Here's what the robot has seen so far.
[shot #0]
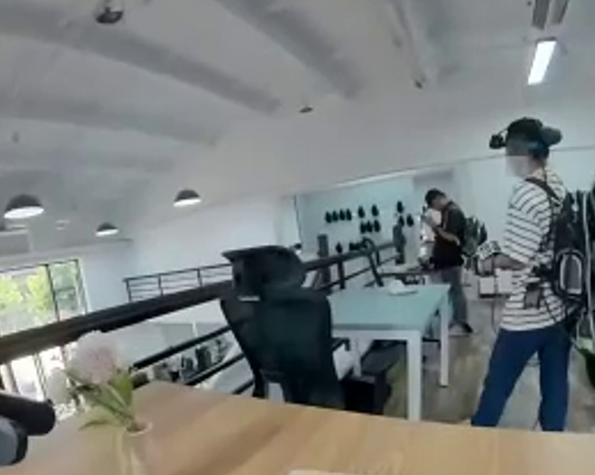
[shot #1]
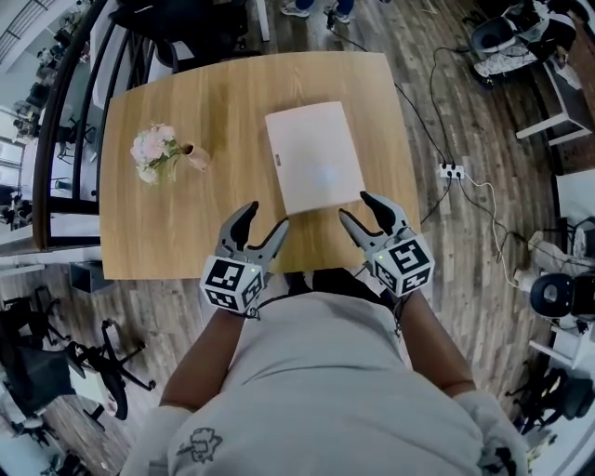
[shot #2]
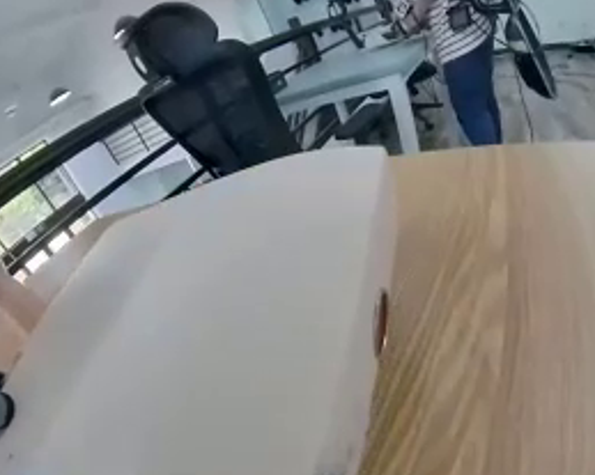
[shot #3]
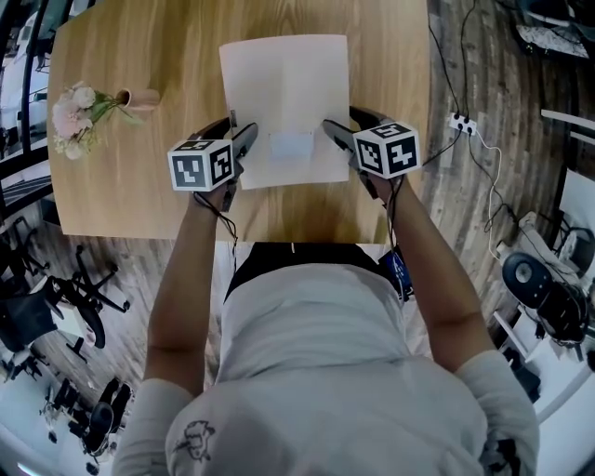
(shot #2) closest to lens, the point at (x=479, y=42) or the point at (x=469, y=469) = point at (x=469, y=469)
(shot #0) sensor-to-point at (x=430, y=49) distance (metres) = 4.5
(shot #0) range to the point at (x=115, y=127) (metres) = 4.9
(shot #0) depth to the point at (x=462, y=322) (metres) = 3.5
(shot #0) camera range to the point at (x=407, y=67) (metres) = 5.1
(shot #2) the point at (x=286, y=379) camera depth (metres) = 0.1
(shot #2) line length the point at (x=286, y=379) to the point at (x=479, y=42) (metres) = 1.8
